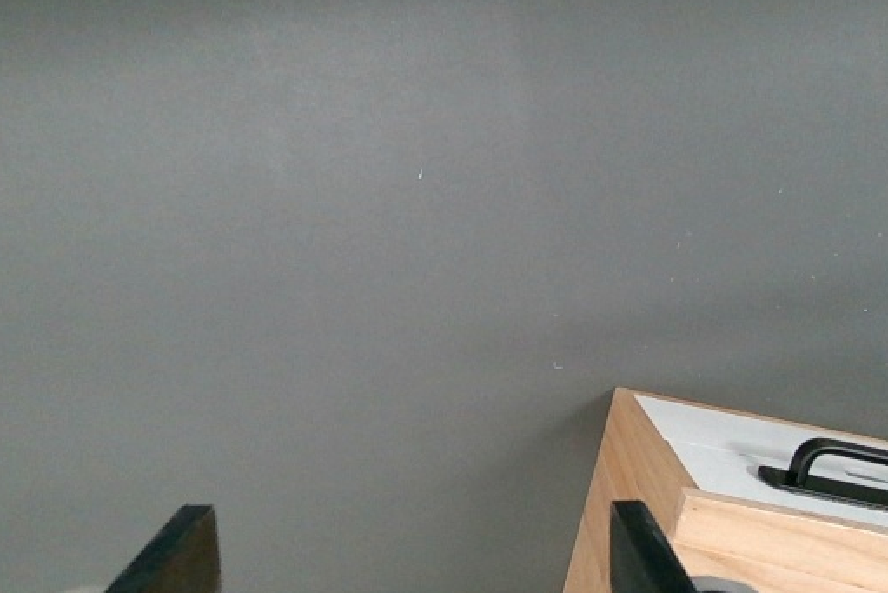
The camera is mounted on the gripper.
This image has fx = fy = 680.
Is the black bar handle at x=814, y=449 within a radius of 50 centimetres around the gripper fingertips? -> yep
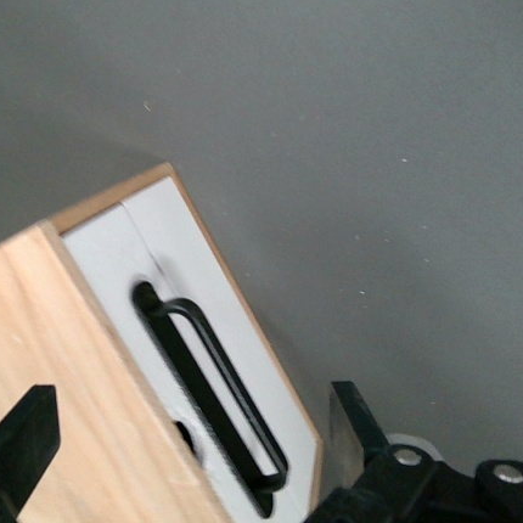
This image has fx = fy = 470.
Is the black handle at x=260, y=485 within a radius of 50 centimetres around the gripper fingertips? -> yep
